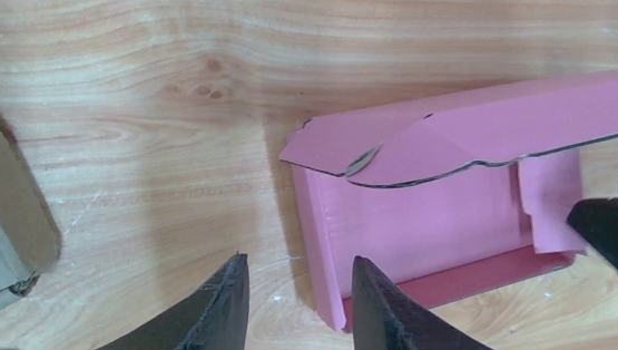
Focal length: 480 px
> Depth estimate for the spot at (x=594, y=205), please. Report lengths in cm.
18.7 centimetres
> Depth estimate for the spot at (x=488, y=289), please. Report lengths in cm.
22.1 centimetres
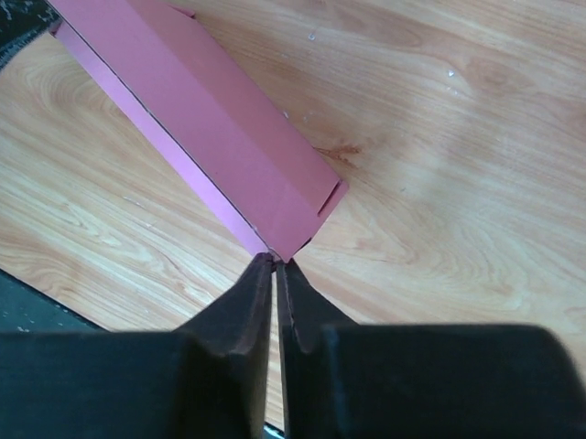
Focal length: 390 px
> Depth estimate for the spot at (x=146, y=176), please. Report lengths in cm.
24.9 centimetres
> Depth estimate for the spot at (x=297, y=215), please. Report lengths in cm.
15.4 centimetres
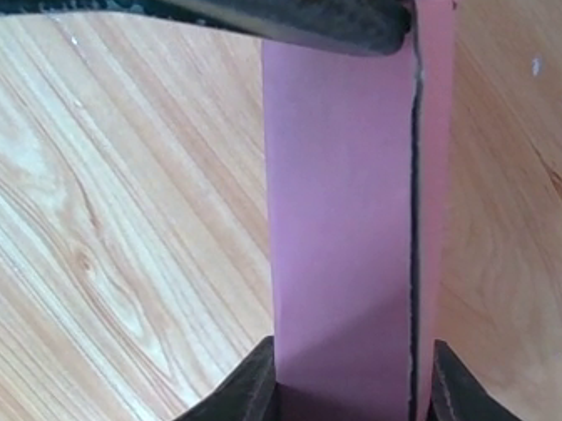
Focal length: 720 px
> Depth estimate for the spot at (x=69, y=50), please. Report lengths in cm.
20.0 centimetres
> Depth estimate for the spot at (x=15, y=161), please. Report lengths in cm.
21.7 centimetres
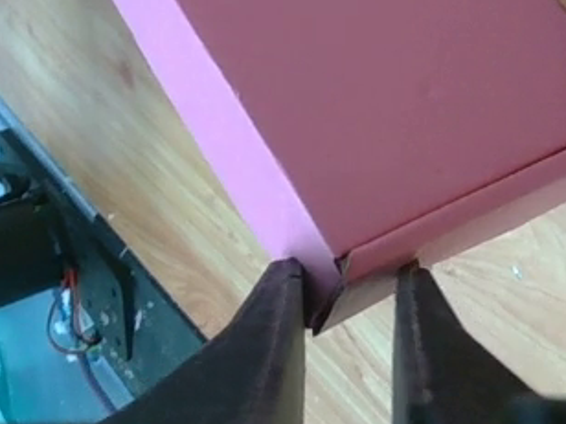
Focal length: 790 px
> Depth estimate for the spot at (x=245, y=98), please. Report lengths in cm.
14.2 centimetres
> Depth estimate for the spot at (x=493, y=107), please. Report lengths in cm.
15.1 centimetres
